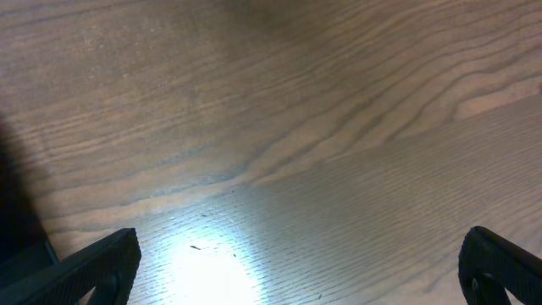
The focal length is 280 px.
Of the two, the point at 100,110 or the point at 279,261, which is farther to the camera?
the point at 279,261

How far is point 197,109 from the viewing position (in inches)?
10.15

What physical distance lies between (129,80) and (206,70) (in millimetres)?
69

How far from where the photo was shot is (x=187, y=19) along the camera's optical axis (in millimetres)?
248

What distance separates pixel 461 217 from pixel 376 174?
0.114 meters

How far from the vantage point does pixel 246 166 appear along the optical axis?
0.269 meters

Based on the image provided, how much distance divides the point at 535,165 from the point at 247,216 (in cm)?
32.4

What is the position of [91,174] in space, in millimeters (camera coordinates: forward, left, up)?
(254, 164, -21)

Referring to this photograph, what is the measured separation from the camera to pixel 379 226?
0.291 meters

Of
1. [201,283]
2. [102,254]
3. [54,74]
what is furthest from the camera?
[201,283]

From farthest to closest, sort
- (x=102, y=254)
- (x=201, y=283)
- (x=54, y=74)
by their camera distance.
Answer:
1. (x=201, y=283)
2. (x=54, y=74)
3. (x=102, y=254)

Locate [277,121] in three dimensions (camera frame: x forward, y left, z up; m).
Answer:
(0.267, -0.009, 0.029)

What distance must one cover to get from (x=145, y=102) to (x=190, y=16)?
8.8cm

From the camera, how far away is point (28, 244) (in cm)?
25.4

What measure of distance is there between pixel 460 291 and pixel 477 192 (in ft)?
0.377

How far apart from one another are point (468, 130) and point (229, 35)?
0.875 ft

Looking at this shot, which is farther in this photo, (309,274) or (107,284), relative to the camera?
(309,274)

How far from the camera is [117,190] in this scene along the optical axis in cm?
25.8

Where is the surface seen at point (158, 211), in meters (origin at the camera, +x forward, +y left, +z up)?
(0.264, 0.106, -0.058)

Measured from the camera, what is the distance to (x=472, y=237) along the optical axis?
3.09 inches

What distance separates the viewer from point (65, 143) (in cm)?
24.8

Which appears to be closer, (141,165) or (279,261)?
(141,165)

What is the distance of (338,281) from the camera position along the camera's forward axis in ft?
0.962
